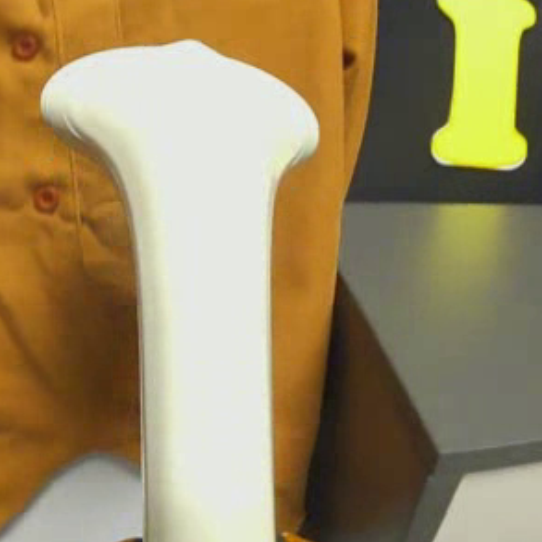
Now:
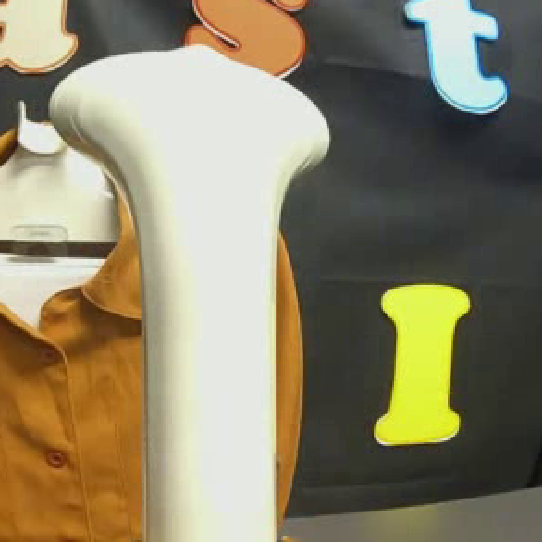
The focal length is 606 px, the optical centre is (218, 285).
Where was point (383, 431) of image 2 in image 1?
[442, 147]
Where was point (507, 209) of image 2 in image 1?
out of view
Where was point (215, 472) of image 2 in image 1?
moved
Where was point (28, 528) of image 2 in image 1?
out of view
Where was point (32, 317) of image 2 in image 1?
out of view
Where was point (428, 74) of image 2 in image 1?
out of view
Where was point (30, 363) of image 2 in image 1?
out of view
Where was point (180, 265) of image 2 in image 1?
moved
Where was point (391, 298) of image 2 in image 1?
out of view
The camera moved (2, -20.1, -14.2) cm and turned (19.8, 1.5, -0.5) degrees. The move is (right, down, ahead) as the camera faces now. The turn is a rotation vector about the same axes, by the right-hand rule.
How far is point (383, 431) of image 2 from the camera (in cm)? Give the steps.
Match in image 1: (442, 147)
Lens distortion: too large to triangulate
Depth ≈ 102.6 cm
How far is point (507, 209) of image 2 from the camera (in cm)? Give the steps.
Match in image 1: out of view, so can't triangulate
Depth ≈ 104.8 cm
